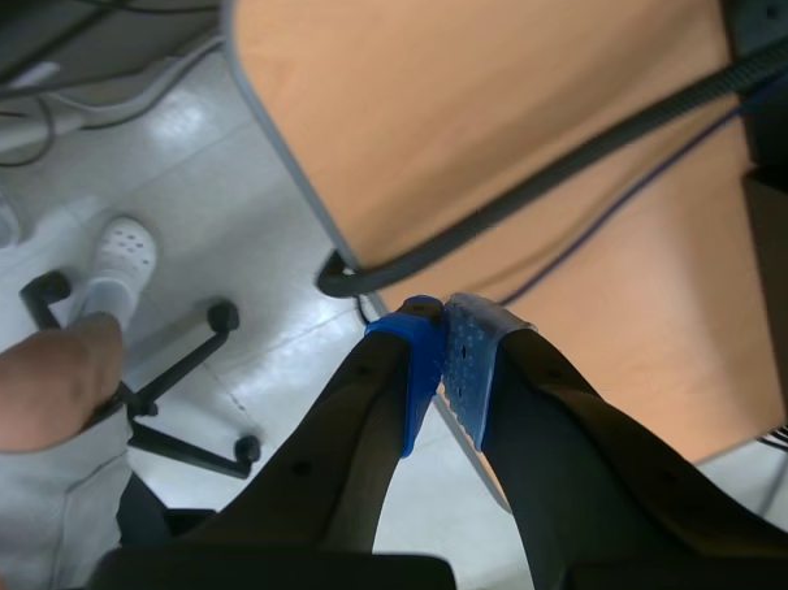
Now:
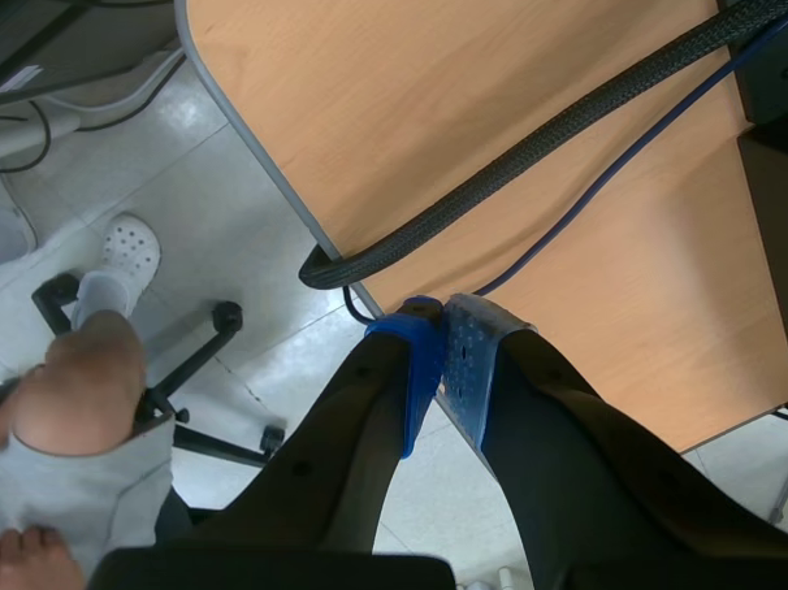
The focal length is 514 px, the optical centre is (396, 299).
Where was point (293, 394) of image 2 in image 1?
[278, 404]
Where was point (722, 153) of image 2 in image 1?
[726, 190]
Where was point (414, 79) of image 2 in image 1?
[444, 103]
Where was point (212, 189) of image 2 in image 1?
[211, 195]
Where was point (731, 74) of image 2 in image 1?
[739, 119]
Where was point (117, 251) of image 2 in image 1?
[115, 253]
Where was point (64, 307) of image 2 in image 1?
[52, 305]
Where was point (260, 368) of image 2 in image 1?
[246, 376]
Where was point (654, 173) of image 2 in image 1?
[663, 204]
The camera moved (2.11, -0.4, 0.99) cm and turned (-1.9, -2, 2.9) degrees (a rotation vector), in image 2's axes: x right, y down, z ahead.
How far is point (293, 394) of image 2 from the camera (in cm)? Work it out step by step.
In image 1: (278, 404)
Lens distortion: small
With the camera's turn undone = (278, 404) rotated by (1.9, 2, -2.9) degrees = (302, 391)
Parallax in x = 302 - 293 = 9 px, too small to triangulate
Estimated depth ≈ 129.3 cm
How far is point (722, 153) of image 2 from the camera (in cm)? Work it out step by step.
In image 1: (726, 190)
Lens distortion: small
With the camera's turn undone = (726, 190) rotated by (1.9, 2, -2.9) degrees = (748, 152)
Parallax in x = 748 - 722 = 26 px
Pixels from centre = 748 - 396 = 352 px
Depth = (focal length × move right - pixels from centre × move ahead) / parallax = (514 × 2.11 - 352 × 0.99) / 26 = (1084.54 - 348.48) / 26 = 736.06 / 26 = 28.3 cm
